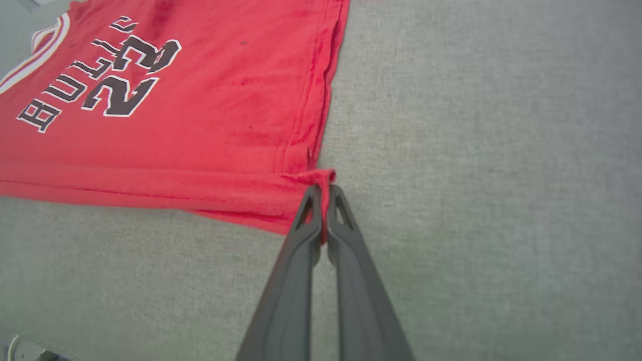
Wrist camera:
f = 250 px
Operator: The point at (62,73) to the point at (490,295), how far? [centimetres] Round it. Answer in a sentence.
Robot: A string stretched from the point at (62,73) to the point at (490,295) would measure 43 cm.
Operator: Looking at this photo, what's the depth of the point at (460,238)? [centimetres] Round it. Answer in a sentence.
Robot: Measured from the camera, the point at (460,238) is 14 cm away.
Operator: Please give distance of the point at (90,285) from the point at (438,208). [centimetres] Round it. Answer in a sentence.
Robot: From the point at (90,285) to the point at (438,208) it is 25 cm.
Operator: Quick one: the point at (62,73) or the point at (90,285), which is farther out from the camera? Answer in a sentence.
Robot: As for the point at (90,285) and the point at (62,73), the farther away is the point at (62,73).
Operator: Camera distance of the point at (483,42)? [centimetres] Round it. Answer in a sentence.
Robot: Seen from the camera, the point at (483,42) lies at a depth of 18 cm.
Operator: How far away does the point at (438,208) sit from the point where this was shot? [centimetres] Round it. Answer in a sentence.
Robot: The point at (438,208) sits 14 cm from the camera.
